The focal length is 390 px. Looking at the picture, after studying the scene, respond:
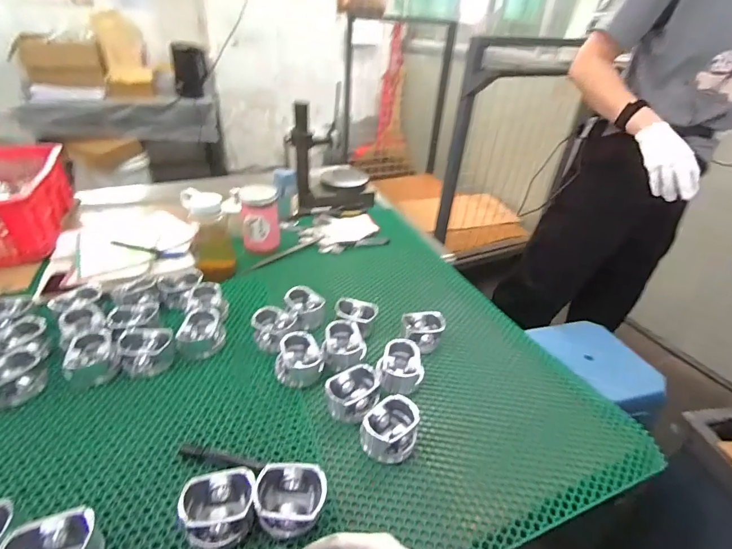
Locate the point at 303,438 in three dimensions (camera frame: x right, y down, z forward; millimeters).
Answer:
(-87, 227, 535)

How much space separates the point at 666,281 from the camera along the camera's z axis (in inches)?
76.14

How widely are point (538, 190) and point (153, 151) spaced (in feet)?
6.668

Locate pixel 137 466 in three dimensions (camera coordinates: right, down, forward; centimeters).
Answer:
(-28.6, 24.1, 48.6)

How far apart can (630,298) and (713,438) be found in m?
0.753

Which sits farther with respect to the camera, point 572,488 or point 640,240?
point 640,240

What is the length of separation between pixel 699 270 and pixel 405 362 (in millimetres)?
1912

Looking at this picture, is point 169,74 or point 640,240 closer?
point 640,240

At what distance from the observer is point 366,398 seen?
565mm

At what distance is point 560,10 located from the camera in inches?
71.77

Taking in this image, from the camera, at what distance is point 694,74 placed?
2.682 feet

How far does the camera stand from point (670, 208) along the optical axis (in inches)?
41.47

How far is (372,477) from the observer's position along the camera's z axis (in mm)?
498

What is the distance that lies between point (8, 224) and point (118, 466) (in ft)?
1.976

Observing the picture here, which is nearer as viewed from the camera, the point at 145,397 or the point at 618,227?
the point at 145,397

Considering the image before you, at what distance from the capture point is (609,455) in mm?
544

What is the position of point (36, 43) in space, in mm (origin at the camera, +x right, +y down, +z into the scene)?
(-1562, -1094, 1836)

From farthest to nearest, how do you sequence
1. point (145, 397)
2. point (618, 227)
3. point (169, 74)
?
1. point (169, 74)
2. point (618, 227)
3. point (145, 397)

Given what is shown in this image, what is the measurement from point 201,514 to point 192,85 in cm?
220.3

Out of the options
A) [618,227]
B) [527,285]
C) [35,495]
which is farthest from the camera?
[527,285]

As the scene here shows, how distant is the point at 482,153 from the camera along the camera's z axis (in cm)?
152.9

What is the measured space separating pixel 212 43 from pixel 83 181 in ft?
3.416

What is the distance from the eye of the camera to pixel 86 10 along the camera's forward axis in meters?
1.943
